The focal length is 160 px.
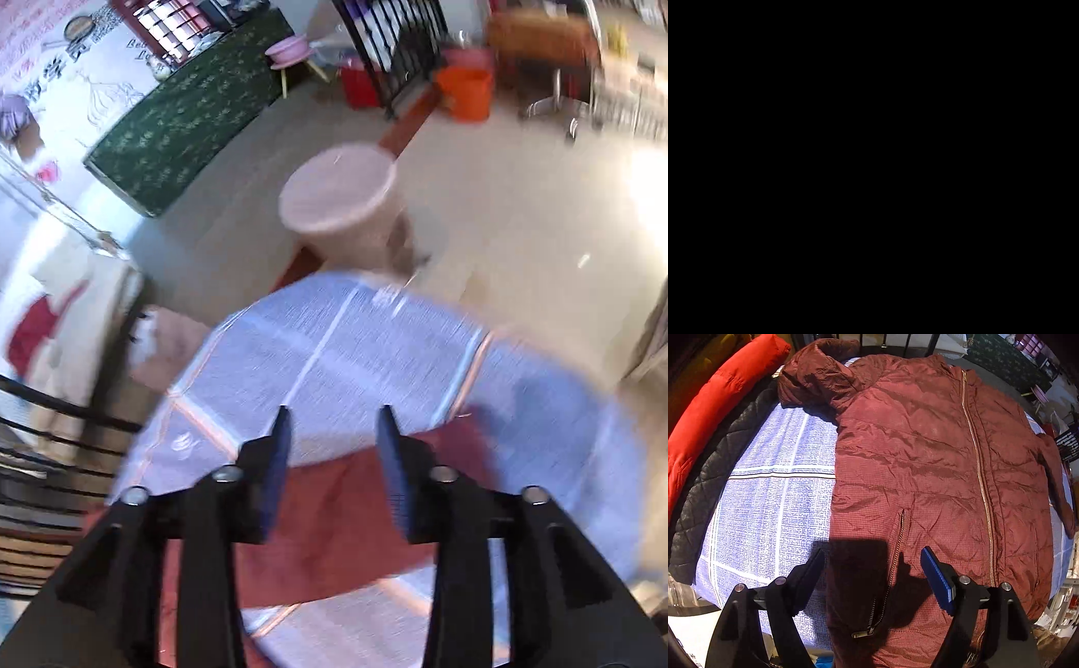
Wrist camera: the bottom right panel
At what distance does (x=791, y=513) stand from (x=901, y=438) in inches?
7.02

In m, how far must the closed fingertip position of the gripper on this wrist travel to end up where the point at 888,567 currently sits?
0.045

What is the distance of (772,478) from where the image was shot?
19.7 centimetres

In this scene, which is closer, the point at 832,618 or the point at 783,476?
the point at 832,618

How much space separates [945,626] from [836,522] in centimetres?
19.3

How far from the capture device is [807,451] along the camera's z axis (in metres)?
0.212

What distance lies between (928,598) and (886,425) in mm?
225

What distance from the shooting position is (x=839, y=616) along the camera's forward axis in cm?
13.0

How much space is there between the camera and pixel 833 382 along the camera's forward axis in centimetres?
15.9

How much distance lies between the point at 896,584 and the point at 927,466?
0.498 ft

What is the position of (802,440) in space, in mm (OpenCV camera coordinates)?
(-110, -102, 217)

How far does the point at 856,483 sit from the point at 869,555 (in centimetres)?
8.1

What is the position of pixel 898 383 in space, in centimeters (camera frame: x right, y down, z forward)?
(4.5, -20.8, 20.7)

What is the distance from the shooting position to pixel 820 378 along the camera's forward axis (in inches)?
5.86

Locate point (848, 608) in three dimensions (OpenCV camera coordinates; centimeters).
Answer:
(-2.4, 10.6, 13.5)

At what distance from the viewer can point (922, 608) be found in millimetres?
146

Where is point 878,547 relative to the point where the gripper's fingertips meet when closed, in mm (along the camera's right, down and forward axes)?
(7, 10, 32)

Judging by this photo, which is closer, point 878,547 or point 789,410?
point 878,547

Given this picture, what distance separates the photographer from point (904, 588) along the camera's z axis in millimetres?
153

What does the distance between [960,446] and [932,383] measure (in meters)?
0.148

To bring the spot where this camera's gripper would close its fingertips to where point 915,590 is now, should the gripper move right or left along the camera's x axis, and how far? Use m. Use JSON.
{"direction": "right", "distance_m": 0.049}

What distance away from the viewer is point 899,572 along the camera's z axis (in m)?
0.158

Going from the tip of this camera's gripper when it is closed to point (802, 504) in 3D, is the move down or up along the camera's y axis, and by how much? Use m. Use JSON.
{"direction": "up", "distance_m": 0.036}

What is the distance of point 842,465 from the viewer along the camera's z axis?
18.3 centimetres

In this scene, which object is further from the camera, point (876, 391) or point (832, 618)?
point (876, 391)
